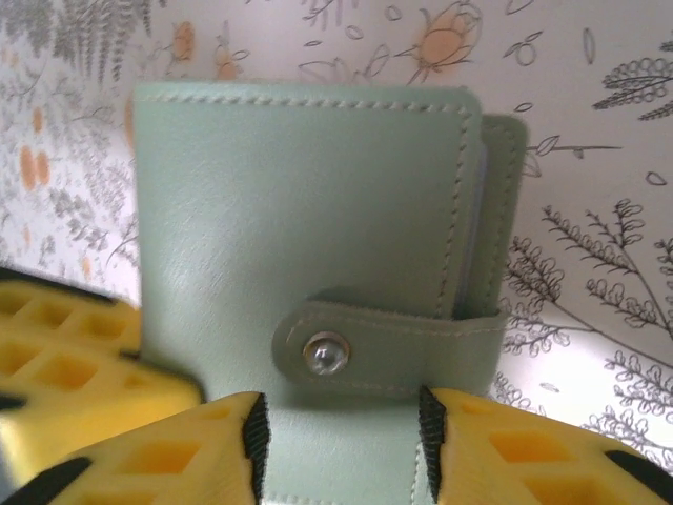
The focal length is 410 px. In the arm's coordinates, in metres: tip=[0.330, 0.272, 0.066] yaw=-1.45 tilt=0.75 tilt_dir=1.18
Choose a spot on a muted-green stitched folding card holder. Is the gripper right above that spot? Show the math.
Muted-green stitched folding card holder: pixel (326, 225)
Going straight down, the gripper lands at: (349, 405)
Offset right in the image: about 0.000 m
Offset up in the image: about 0.041 m
Image right, in the arm's axes = (cos(yaw), sin(yaw)) = (cos(-1.45), sin(-1.45)) = (0.121, -0.993)
Image up, in the arm's axes = (-sin(yaw), cos(yaw)) = (0.993, 0.121)
Move = offset right * image right + offset up * image up = 0.000 * (0.121, -0.993) + 0.041 * (0.993, 0.121) = (0.041, 0.005) m
New position = tip + move = (0.330, 0.272) + (0.041, 0.005) = (0.371, 0.277) m
Distance to move = sqrt(0.041^2 + 0.005^2) = 0.041 m
Lined up (within 0.02 m)? 0.041 >= 0.02, so no
